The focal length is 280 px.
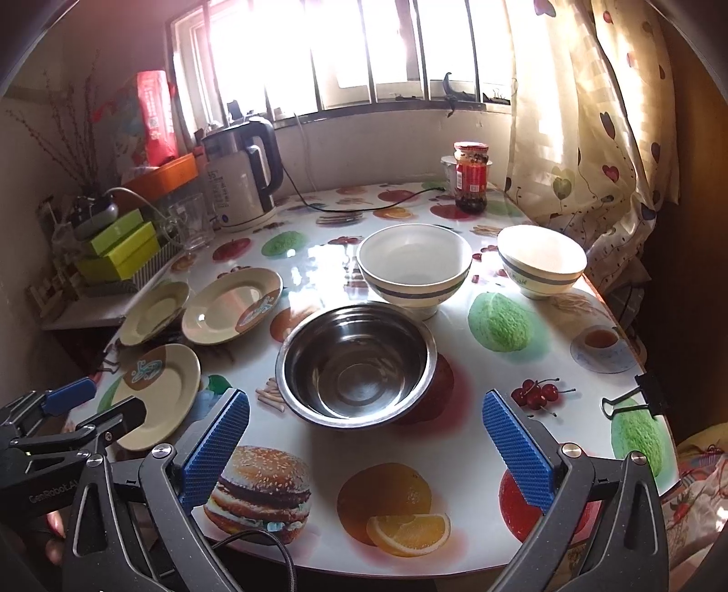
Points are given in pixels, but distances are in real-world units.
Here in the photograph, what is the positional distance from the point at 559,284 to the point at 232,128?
25.09 inches

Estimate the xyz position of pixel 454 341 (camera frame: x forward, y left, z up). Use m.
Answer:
(0.265, -0.089, -0.031)

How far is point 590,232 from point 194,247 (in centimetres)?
89.2

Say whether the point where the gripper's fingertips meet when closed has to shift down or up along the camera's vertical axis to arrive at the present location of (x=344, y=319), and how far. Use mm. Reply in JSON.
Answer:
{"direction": "up", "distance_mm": 27}

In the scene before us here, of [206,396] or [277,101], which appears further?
[277,101]

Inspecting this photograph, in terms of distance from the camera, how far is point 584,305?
26.6 centimetres

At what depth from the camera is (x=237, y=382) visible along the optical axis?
0.258m

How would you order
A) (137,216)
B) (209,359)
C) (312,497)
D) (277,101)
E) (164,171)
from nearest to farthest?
(312,497) < (209,359) < (137,216) < (164,171) < (277,101)

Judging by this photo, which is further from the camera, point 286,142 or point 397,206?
point 286,142

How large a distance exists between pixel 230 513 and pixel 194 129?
3.209 ft

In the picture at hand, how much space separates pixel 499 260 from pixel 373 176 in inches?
18.83

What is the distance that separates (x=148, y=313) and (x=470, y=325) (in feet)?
1.581

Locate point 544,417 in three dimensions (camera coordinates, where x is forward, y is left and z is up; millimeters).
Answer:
(184, -149, -89)

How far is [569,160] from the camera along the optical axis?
0.411 meters

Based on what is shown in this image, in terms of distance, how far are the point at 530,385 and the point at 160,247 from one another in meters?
0.769

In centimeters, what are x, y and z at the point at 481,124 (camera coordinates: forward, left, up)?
(57.7, -31.3, 49.2)

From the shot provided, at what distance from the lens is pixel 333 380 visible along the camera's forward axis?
24.6cm

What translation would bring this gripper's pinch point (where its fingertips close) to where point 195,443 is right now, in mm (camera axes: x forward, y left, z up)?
(-59, 55, -6)

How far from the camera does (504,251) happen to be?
0.898 ft

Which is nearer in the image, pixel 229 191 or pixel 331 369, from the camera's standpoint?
pixel 331 369

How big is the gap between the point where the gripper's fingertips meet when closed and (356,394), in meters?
0.111

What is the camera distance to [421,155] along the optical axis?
25.83 inches

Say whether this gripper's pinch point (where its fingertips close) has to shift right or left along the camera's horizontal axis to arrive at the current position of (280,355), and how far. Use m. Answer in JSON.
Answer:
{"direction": "left", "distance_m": 0.072}

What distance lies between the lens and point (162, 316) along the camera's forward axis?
353 millimetres

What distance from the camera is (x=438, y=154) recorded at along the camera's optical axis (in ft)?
2.124

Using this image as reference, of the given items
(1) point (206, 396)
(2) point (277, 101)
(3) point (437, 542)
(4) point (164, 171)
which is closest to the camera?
(3) point (437, 542)

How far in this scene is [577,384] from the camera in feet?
0.649
